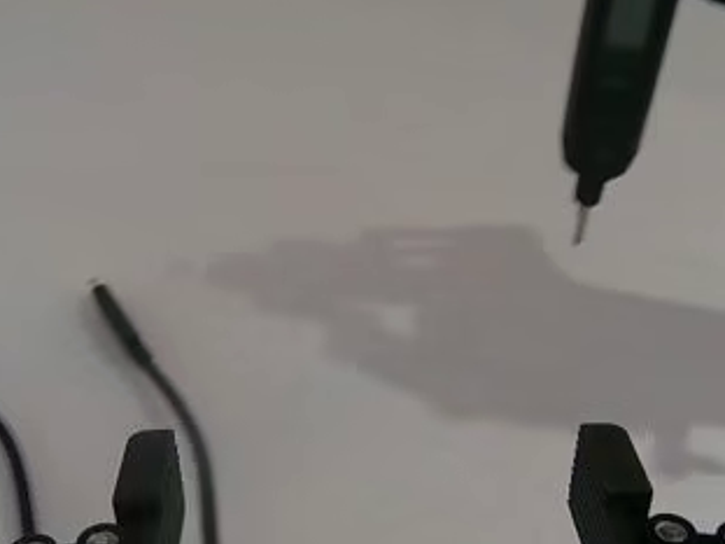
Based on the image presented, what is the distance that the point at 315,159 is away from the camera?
39.9cm

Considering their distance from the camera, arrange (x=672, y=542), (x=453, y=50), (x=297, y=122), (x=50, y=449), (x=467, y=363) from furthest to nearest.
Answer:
(x=453, y=50) → (x=297, y=122) → (x=467, y=363) → (x=50, y=449) → (x=672, y=542)

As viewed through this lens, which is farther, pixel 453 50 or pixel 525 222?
pixel 453 50

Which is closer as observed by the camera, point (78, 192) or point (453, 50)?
point (78, 192)

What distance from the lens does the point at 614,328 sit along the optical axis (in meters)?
0.334

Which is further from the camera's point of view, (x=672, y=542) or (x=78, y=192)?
(x=78, y=192)

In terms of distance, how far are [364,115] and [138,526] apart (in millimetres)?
298

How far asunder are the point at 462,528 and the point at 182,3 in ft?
1.085

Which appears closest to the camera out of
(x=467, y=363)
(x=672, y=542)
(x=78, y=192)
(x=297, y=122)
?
(x=672, y=542)

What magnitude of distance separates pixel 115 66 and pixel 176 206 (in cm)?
10.8

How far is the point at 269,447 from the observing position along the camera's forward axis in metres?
0.289

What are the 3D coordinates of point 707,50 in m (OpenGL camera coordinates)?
(0.175, 0.112, -0.482)

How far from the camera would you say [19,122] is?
40.6cm

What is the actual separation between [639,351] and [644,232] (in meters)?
0.066

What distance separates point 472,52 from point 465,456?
0.803ft

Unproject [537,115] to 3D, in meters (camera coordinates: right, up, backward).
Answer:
(0.080, 0.071, -0.431)

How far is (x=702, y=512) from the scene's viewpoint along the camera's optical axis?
27.7 cm

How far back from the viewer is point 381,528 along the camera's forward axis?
0.883 feet

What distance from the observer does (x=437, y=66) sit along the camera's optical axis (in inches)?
18.00

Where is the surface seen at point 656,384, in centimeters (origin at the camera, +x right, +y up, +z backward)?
(10.1, -3.9, -31.5)

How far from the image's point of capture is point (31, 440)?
285 millimetres

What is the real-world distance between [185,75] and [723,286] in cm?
25.6

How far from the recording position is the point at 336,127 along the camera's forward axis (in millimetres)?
417
